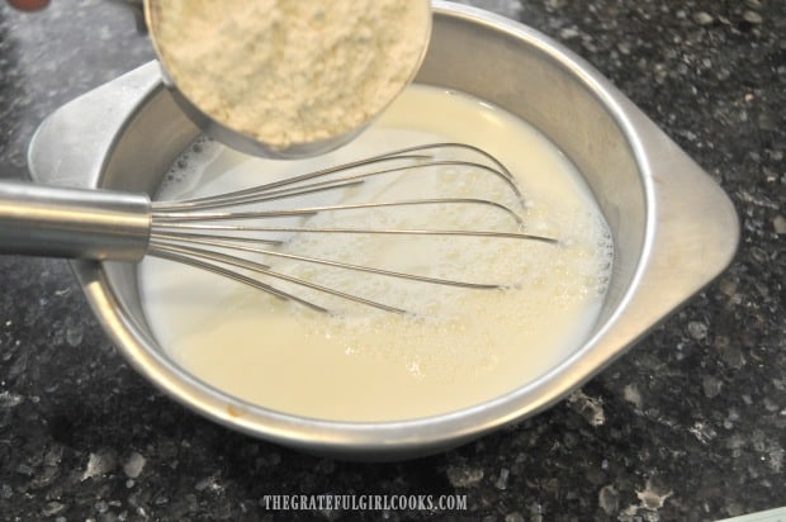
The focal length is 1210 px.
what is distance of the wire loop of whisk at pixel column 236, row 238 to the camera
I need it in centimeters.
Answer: 38.5
